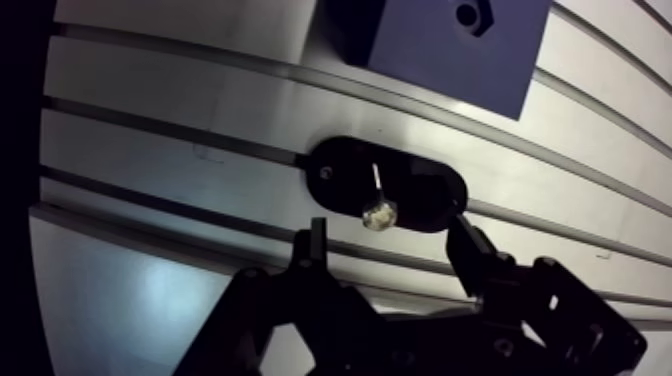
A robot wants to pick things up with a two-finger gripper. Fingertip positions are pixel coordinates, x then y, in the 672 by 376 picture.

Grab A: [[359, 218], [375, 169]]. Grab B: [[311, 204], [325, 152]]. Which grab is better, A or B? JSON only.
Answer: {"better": "A", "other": "misses"}

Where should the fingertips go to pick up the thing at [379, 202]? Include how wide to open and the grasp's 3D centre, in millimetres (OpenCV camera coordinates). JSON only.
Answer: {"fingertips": [[338, 211], [401, 178]], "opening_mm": 40, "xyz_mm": [27, 2, 215]}

